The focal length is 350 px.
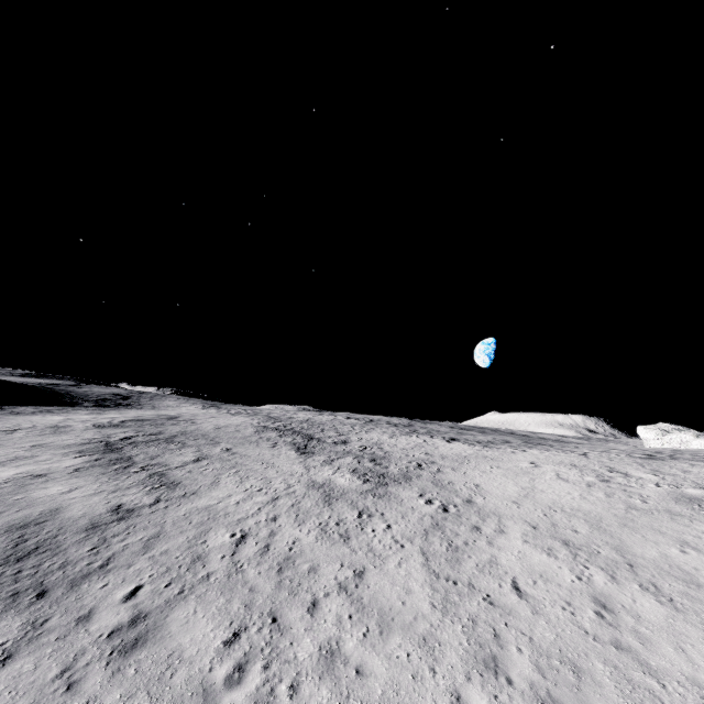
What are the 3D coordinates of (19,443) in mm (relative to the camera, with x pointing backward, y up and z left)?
(-25312, -6605, 23928)

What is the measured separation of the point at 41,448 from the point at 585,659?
1251 inches

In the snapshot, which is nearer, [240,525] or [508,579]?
[508,579]

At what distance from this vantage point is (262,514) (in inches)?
615

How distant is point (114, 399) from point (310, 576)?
80.2 m

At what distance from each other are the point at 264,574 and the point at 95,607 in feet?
14.6

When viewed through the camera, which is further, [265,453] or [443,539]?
[265,453]

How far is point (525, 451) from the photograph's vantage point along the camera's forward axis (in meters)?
32.4

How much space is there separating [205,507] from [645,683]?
15.6m

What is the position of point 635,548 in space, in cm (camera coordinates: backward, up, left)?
(-1210, -675, -974)

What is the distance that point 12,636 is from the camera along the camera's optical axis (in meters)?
8.40

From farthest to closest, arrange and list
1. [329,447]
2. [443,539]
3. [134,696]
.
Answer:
[329,447], [443,539], [134,696]

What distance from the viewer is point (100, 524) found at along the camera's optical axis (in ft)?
46.4

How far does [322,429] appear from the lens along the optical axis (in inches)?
1800

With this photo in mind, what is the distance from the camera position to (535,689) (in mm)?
7012

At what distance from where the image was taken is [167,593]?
10.1m

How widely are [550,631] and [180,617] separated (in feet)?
30.4

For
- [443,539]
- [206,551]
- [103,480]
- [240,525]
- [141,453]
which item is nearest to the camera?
[206,551]

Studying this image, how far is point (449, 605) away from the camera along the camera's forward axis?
31.3ft

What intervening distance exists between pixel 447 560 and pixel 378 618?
3682mm

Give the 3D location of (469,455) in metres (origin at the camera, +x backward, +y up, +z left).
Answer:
(-29.33, -8.66, -9.76)

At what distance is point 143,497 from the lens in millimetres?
17062

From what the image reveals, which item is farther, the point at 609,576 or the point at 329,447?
the point at 329,447
